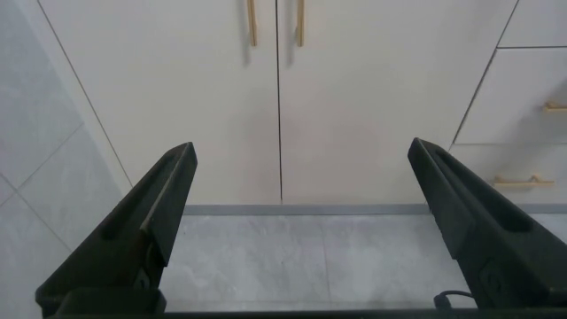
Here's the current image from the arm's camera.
(1) So how far is the cabinet doors at (177, 97) from the surface at (236, 120)?
Solution: 0.131 m
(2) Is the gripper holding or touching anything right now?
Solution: No, there is nothing between its fingers.
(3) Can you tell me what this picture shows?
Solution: Two dark gripper fingers are in front of white cabinets with gold-coloured handles, above a grey tiled floor.
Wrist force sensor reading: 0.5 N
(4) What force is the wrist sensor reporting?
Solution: 0.5 N
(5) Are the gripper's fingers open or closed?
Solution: Wide open
